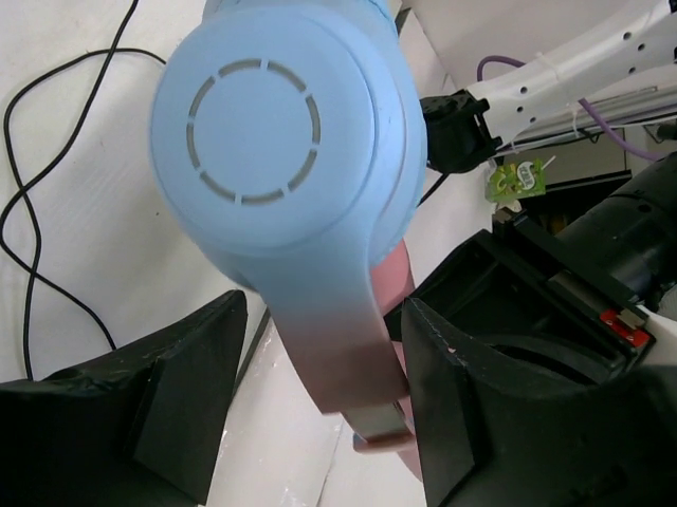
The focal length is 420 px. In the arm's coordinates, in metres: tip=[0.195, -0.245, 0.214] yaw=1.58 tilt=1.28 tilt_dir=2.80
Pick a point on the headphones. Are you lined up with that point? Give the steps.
Headphones: at (286, 157)
Where the gripper would land if lowered vertically: (104, 324)
Offset right in the image ≈ -0.049 m (measured parallel to the ground, though from here the point appears right of the landing spot)
Offset up in the image ≈ 0.027 m
Image right, in the arm's axes = (cos(yaw), sin(yaw)) = (cos(1.58), sin(1.58)) = (-0.009, 1.000)
Image up, in the arm's axes = (-sin(yaw), cos(yaw)) = (-1.000, -0.009)
Move = offset right * image right + offset up * image up = -0.049 * (-0.009, 1.000) + 0.027 * (-1.000, -0.009) = (-0.027, -0.049) m
Goal = tip + move = (0.195, -0.245) + (-0.027, -0.049) = (0.168, -0.294) m
Distance to move = sqrt((-0.027)^2 + (-0.049)^2) = 0.056 m
Lined up (within 0.02 m)? 0.056 >= 0.02, so no
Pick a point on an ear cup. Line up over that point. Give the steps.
Ear cup: at (278, 136)
Where the gripper would land if lowered vertically: (104, 324)
Offset right in the image ≈ -0.051 m (measured parallel to the ground, though from here the point appears right of the landing spot)
Offset up in the image ≈ 0.032 m
Image right, in the arm's axes = (cos(yaw), sin(yaw)) = (cos(1.58), sin(1.58)) = (-0.009, 1.000)
Image up, in the arm's axes = (-sin(yaw), cos(yaw)) = (-1.000, -0.009)
Move = offset right * image right + offset up * image up = -0.051 * (-0.009, 1.000) + 0.032 * (-1.000, -0.009) = (-0.032, -0.051) m
Goal = tip + move = (0.195, -0.245) + (-0.032, -0.051) = (0.163, -0.296) m
Distance to move = sqrt((-0.032)^2 + (-0.051)^2) = 0.060 m
Lined up before moving (within 0.02 m)? 0.060 >= 0.02, so no
